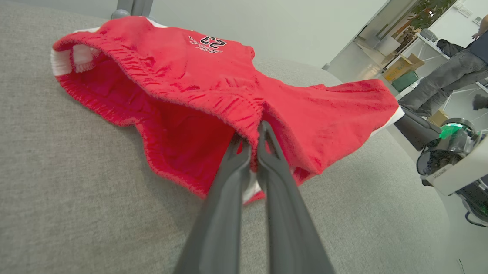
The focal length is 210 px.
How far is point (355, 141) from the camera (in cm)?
21.1
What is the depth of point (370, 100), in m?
0.271
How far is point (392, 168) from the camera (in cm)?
40.6
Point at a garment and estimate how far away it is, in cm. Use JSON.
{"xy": [176, 71], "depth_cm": 17.0}
